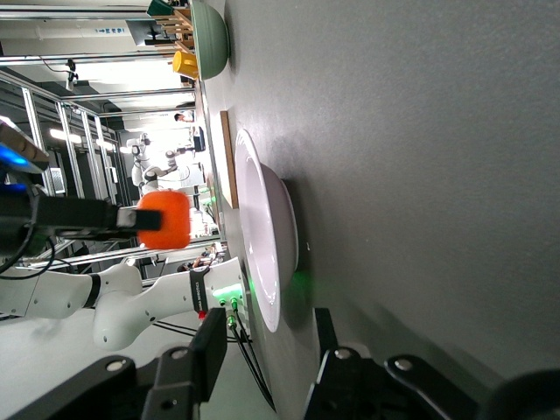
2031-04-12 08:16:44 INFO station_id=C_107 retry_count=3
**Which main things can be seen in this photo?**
A pale pinkish bowl, a green bowl, a yellow object, an orange-tipped device, white robot arms, black gripper fingers and metal framing are in view.

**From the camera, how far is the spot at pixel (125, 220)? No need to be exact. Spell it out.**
Sixteen inches

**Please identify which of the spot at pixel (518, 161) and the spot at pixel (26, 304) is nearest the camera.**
The spot at pixel (518, 161)

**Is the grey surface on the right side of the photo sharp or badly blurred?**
Fairly sharp

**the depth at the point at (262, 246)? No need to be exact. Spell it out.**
Seventeen inches

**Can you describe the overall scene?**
The view is turned sideways and shows a grey work surface with a pale bowl on it, with a green bowl and a yellow object near the far edge. White robot arms and metal framing fill the background, and black gripper parts reach in from the bottom. It looks like a robotics lab or workshop.

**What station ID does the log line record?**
C_107

